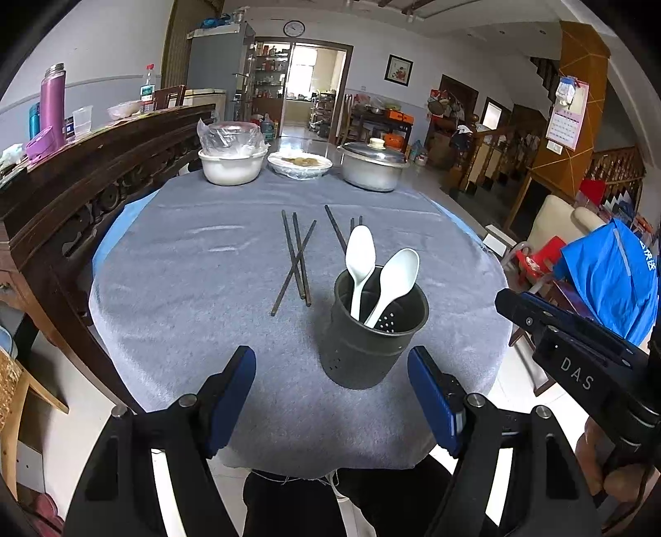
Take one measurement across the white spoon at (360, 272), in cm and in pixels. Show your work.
Physical size ≈ 6.9 cm
Endpoints: (360, 225), (360, 301)
Size in the image = 301 - 225 = 76 px
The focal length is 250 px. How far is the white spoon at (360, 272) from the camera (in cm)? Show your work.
Distance from the camera = focal length · physical size / size in the image = 250 · 6.9 / 76 = 22.7 cm
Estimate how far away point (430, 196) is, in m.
2.78
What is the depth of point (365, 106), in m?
3.48
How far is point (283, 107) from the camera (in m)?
3.77
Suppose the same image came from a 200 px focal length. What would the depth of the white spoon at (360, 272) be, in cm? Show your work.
Distance from the camera = focal length · physical size / size in the image = 200 · 6.9 / 76 = 18.2 cm
